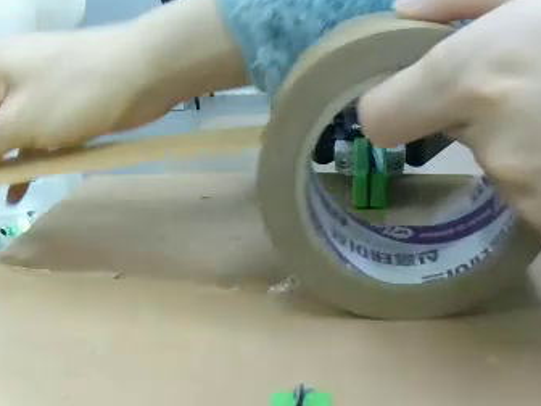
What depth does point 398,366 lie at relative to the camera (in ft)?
0.61

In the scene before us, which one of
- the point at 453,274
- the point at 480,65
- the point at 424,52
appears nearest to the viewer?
the point at 480,65

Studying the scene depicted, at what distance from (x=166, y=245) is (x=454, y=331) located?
14.5cm

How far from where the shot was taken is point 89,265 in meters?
0.27

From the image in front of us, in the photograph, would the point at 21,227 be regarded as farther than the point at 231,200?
Yes

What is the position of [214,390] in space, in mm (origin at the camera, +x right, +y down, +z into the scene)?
(-19, 62, 183)

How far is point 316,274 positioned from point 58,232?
162mm

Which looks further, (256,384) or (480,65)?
(256,384)

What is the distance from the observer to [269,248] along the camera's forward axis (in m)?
0.27

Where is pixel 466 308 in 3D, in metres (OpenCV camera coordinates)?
(0.077, 0.040, 0.213)

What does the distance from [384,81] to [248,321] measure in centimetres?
10.4

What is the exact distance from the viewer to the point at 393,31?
177 millimetres

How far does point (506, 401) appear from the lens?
0.544ft

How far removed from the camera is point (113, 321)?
224mm

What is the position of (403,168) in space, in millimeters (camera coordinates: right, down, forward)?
(76, -21, 324)

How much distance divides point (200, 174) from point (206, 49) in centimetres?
12.8

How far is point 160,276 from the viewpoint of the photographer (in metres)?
0.25

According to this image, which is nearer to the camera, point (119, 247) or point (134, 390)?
point (134, 390)

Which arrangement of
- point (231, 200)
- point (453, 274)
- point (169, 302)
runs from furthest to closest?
point (231, 200)
point (169, 302)
point (453, 274)

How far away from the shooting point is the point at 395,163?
31.4 cm

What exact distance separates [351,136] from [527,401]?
18.6 cm

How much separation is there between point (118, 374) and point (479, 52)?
158 mm

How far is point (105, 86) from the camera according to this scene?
253 mm
